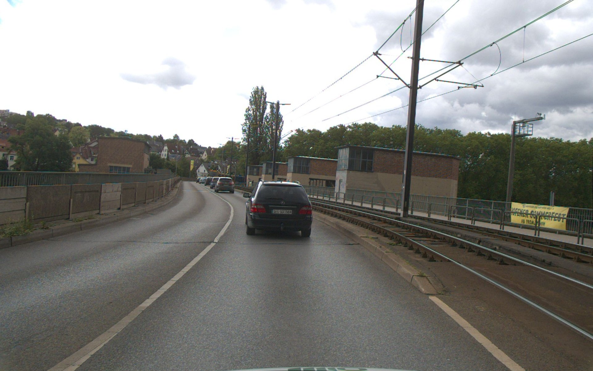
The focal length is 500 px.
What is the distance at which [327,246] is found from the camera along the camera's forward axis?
1165 centimetres

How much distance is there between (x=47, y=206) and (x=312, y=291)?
8.21m

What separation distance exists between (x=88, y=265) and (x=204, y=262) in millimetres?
1932

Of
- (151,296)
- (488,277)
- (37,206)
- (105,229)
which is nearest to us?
(151,296)

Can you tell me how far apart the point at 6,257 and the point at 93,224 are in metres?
4.93

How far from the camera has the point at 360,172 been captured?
52521 mm

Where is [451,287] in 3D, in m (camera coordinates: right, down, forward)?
(2.21, 1.48, 7.35)

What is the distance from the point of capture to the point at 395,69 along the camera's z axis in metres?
21.3

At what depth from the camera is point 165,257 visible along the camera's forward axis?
368 inches

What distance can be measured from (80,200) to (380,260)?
8.82 meters

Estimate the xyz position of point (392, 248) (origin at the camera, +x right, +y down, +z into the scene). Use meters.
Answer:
(1.90, 1.31, 10.46)

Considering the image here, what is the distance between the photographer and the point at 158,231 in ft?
43.4

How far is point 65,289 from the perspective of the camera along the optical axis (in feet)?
21.7

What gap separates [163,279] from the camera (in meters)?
7.43

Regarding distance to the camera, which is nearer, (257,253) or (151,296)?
(151,296)

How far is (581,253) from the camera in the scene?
1242 centimetres

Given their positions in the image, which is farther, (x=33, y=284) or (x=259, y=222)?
(x=259, y=222)

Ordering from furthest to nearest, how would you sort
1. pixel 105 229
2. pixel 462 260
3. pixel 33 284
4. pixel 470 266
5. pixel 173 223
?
pixel 173 223 > pixel 105 229 > pixel 462 260 > pixel 470 266 > pixel 33 284

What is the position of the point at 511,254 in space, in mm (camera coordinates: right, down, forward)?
(4695, 1542, 11131)

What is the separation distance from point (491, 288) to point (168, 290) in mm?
4566

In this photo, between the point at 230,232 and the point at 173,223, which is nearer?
the point at 230,232

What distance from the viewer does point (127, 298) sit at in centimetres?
625

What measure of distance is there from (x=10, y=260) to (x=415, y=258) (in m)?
7.62
